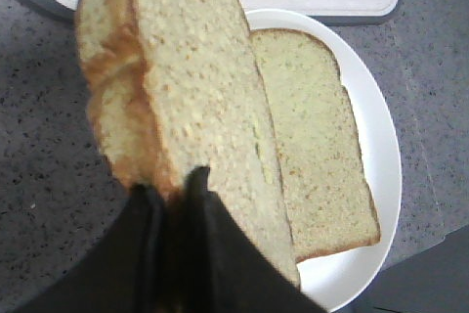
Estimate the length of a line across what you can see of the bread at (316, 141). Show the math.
Physical span ≈ 14.1 cm
Endpoints: (294, 30), (339, 251)
Span in pixels = √((339 - 294)² + (251 - 30)²) = 226 px
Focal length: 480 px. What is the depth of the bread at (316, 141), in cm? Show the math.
Depth = focal length × physical span / span in pixels = 480 × 14.1 / 226 = 29.9 cm
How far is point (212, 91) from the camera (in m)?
0.14
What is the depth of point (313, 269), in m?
0.30
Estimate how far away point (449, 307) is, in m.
1.13
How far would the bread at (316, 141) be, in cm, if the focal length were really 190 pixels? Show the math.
Depth = focal length × physical span / span in pixels = 190 × 14.1 / 226 = 11.9 cm
